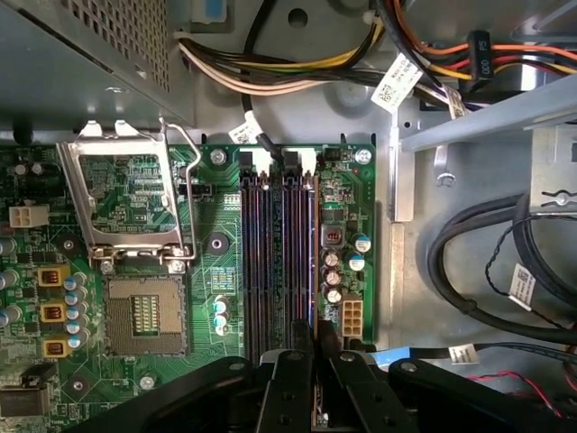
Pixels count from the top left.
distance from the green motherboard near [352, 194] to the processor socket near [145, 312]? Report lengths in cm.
12.1 cm
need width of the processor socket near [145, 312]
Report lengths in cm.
4.0 cm
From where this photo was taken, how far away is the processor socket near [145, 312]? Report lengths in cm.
18.2 cm
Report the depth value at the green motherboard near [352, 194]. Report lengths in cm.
18.0 cm
